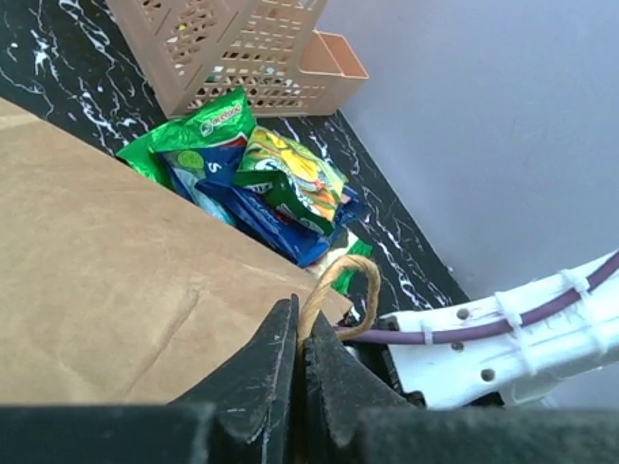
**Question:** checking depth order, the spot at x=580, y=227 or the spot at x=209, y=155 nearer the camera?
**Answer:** The spot at x=209, y=155 is the nearer one.

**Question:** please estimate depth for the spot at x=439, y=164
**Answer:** Maybe 85.1 centimeters.

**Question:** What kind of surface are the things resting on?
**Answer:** A black surface with white marbling

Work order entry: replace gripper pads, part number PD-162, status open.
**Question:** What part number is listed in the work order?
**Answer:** PD-162

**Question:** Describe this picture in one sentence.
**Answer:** A robot gripper holds a loop of tan cord or handle next to a large brown paper surface, with colourful plastic packets and a perforated plastic basket behind it.

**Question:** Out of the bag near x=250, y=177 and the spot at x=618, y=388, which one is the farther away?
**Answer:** I'd go with the spot at x=618, y=388.

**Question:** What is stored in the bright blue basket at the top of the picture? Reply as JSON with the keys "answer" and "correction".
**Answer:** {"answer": null, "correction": "The basket at the top is not bright blue; it is a pinkish-beige colour with holes in its sides."}

